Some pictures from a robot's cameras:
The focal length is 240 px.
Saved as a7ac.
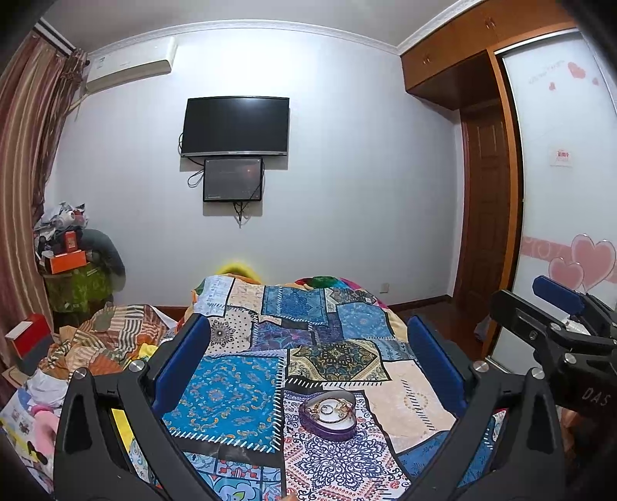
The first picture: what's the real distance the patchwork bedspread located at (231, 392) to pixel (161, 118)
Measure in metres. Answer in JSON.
{"value_m": 1.77}
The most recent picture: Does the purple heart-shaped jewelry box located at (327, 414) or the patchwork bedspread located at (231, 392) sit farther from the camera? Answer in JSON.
{"value": "patchwork bedspread"}
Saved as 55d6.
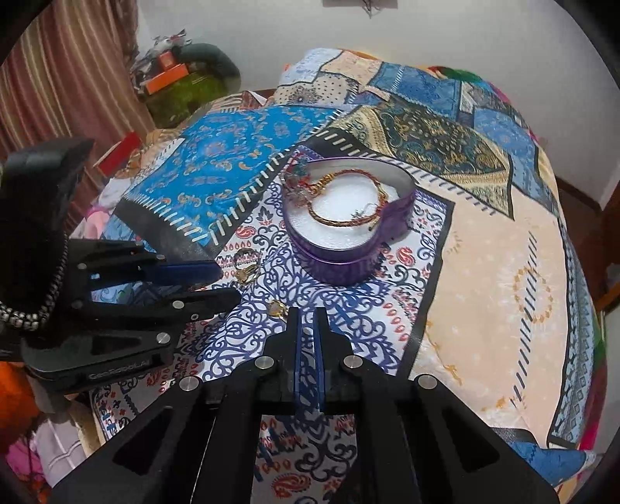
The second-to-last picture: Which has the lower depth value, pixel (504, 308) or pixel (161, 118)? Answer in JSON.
{"value": "pixel (504, 308)"}
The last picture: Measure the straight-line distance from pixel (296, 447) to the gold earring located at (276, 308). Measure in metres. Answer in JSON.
{"value_m": 0.08}
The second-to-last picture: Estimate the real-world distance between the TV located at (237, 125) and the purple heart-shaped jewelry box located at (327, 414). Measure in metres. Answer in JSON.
{"value_m": 1.59}
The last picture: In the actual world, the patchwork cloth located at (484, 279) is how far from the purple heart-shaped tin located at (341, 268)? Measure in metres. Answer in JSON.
{"value_m": 0.12}
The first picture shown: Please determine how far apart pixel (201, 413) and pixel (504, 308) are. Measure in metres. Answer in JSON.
{"value_m": 0.44}
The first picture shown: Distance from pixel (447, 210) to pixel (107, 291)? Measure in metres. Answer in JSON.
{"value_m": 3.00}
